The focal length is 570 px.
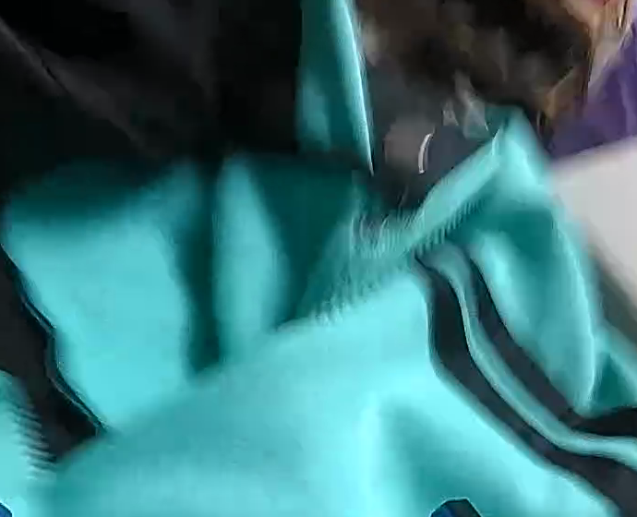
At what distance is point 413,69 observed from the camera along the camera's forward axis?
1138mm

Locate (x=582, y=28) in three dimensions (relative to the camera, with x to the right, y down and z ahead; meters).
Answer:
(0.542, -0.477, 0.993)

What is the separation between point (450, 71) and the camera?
1215 mm

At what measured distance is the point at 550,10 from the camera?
104.0cm

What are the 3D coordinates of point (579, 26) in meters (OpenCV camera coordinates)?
(0.537, -0.482, 0.999)

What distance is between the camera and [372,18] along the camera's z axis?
1277 millimetres

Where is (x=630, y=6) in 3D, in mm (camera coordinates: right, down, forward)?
(611, -504, 900)

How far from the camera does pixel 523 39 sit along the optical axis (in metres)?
1.073

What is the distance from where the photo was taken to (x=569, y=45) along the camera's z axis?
105.4cm

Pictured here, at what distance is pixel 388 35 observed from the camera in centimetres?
121.6

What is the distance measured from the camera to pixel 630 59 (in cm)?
91.0

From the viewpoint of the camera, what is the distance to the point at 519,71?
106.6 centimetres
